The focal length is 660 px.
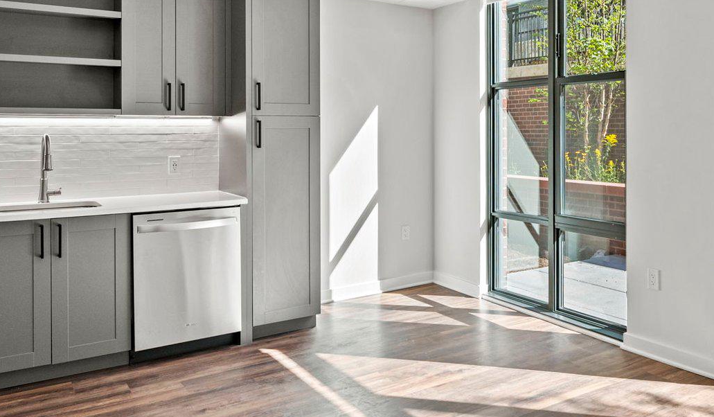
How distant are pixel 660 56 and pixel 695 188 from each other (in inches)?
31.2

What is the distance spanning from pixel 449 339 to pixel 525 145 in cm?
163

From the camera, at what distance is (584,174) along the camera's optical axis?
4436 millimetres

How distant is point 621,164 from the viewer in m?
4.11

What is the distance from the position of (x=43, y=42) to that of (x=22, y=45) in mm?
110

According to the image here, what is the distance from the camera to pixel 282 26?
4425 mm

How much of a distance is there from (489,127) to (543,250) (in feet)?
3.57

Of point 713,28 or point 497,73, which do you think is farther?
point 497,73

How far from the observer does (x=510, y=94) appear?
505 cm

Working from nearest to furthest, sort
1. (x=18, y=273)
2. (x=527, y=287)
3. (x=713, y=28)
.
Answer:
(x=713, y=28) < (x=18, y=273) < (x=527, y=287)

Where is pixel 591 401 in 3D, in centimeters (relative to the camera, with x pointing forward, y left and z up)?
(328, -119, -97)

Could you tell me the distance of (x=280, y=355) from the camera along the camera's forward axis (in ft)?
13.9

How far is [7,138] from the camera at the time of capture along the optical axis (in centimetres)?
430

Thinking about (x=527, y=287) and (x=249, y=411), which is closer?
(x=249, y=411)

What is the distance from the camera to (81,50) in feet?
14.7

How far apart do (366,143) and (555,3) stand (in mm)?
1891

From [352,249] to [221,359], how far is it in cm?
152

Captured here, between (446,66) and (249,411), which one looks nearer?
(249,411)

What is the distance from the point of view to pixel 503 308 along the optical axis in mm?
4995

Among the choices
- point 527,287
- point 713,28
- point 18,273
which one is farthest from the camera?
point 527,287

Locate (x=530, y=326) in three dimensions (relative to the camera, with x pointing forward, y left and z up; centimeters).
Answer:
(454, -122, -82)

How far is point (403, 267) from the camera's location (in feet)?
18.8

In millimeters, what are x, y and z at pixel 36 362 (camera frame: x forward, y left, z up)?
(3950, 1669, -797)
